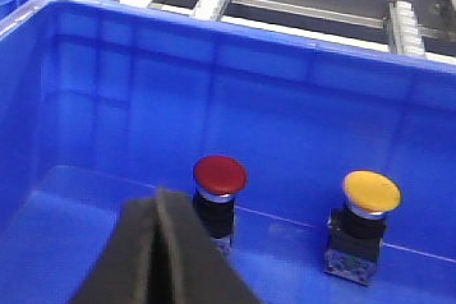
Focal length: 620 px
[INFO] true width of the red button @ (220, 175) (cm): 4
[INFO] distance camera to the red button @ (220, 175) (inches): 17
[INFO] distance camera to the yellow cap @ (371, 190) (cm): 42
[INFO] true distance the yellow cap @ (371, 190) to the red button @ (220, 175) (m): 0.10
